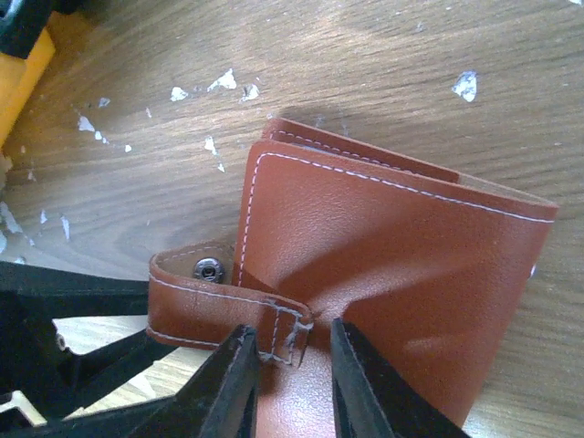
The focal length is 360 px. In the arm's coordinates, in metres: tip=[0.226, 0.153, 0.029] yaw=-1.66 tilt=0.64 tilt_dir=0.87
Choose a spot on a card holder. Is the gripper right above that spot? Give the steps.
Card holder: at (411, 248)
Where the gripper would land: (299, 340)
Error right in the image: about 0.029 m
Error up in the image: about 0.027 m
Image right, in the arm's axes = (cos(yaw), sin(yaw)) = (cos(-1.66), sin(-1.66)) = (-0.089, -0.996)
Image up, in the arm's axes = (-sin(yaw), cos(yaw)) = (0.996, -0.089)
Move = error right * image right + error up * image up = 0.029 * (-0.089, -0.996) + 0.027 * (0.996, -0.089) = (0.024, -0.031) m
New position = tip + move = (0.226, 0.153) + (0.024, -0.031) = (0.250, 0.122) m
Distance to move = sqrt(0.024^2 + (-0.031)^2) = 0.039 m
Lined up (within 0.02 m)? 0.039 >= 0.02, so no
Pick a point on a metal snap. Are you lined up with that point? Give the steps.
Metal snap: at (210, 269)
Where the gripper would land: (299, 340)
Error right in the image: about -0.036 m
Error up in the image: about 0.014 m
Image right, in the arm's axes = (cos(yaw), sin(yaw)) = (cos(-1.66), sin(-1.66)) = (-0.089, -0.996)
Image up, in the arm's axes = (-sin(yaw), cos(yaw)) = (0.996, -0.089)
Move = error right * image right + error up * image up = -0.036 * (-0.089, -0.996) + 0.014 * (0.996, -0.089) = (0.017, 0.035) m
New position = tip + move = (0.226, 0.153) + (0.017, 0.035) = (0.243, 0.188) m
Distance to move = sqrt(0.017^2 + 0.035^2) = 0.039 m
Lined up (within 0.02 m)? 0.039 >= 0.02, so no
